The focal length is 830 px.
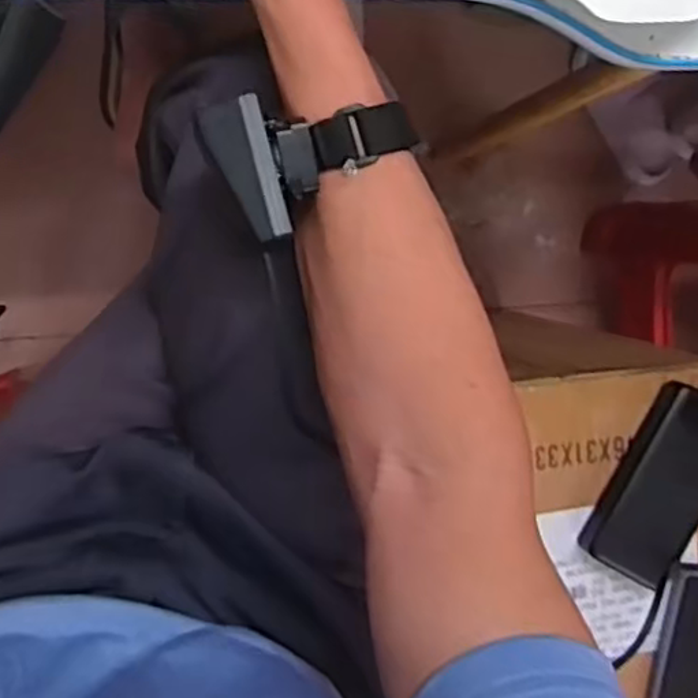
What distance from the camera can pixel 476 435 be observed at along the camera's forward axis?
0.36 m

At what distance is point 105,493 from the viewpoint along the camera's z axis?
469 millimetres

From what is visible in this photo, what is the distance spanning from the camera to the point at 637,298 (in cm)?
111.1

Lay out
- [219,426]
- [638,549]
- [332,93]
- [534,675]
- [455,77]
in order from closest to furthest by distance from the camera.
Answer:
[534,675] → [332,93] → [219,426] → [638,549] → [455,77]

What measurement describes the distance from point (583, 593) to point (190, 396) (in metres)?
0.42

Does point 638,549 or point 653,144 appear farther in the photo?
point 653,144

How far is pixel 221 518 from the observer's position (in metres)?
0.48

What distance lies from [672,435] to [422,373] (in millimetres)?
401

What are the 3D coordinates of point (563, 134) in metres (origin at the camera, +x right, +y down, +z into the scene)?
(0.291, -0.296, 1.143)

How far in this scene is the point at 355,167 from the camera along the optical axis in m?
0.36

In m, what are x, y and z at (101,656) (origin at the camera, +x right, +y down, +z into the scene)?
(-0.122, 0.149, 0.415)

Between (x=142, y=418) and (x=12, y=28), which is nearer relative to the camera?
(x=12, y=28)

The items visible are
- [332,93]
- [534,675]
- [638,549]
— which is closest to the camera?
[534,675]

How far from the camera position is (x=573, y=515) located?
0.72 meters

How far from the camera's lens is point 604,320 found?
3.842ft

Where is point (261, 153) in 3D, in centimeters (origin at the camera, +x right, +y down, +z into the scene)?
(-3.9, -8.7, 35.7)

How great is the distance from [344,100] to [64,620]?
29.7cm

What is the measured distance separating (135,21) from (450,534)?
700 millimetres

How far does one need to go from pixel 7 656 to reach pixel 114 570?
0.280 feet

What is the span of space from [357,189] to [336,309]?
56mm

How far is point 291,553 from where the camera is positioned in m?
0.47

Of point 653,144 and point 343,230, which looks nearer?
point 343,230

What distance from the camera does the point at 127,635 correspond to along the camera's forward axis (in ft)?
1.42
